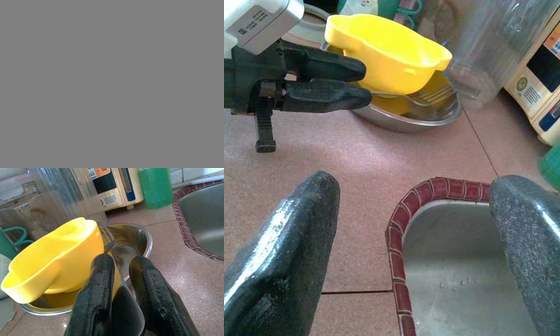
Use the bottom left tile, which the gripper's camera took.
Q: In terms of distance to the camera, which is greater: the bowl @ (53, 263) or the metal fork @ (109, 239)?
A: The metal fork.
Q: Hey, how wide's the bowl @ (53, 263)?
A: 4.0in.
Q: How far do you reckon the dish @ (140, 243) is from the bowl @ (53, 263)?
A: 4.2in.
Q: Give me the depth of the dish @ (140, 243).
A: 7.0in.
